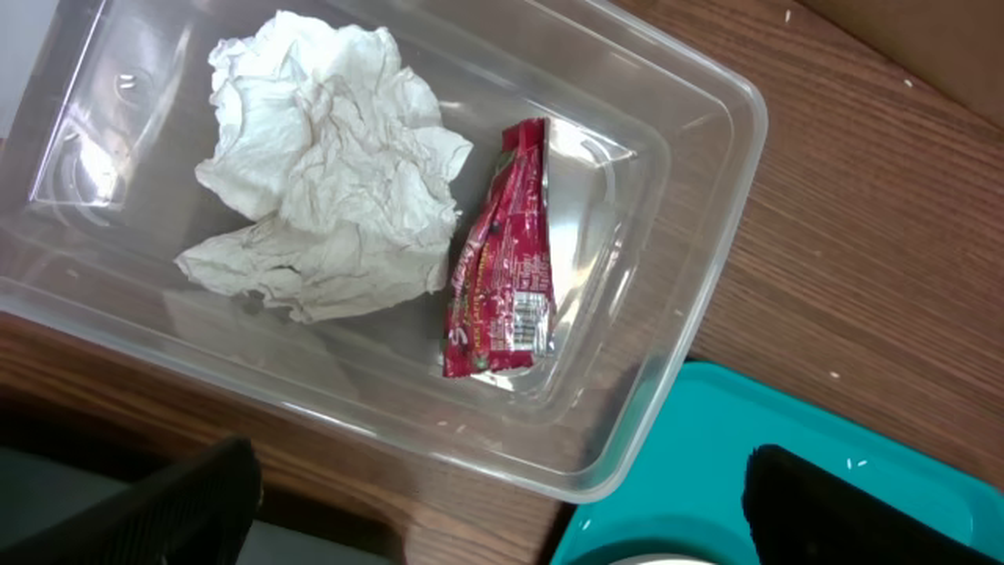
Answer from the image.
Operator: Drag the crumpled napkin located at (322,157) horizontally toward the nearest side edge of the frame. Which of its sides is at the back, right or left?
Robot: Right
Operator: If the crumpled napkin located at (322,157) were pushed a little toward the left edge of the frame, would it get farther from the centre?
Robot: Yes
